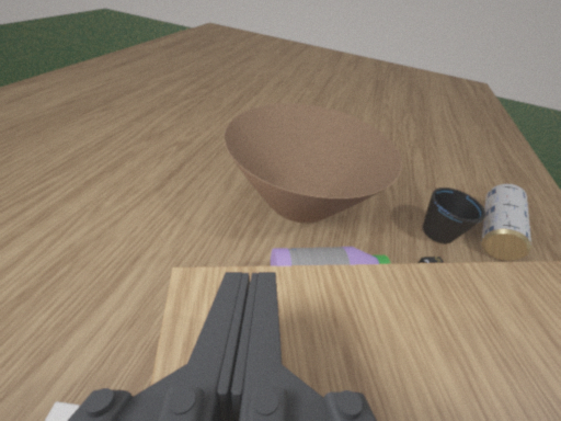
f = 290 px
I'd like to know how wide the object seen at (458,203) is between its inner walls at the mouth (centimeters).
6.2
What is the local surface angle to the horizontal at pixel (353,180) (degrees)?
56
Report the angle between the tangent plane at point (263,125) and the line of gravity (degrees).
31
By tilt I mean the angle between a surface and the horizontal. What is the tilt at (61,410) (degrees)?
0
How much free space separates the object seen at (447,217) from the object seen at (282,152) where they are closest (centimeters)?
7.4
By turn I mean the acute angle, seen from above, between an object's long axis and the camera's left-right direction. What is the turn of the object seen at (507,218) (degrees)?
58
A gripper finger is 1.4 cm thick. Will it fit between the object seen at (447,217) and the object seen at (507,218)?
Yes
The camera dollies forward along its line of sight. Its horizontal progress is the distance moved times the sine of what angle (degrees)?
48
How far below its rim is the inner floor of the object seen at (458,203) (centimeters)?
5.5
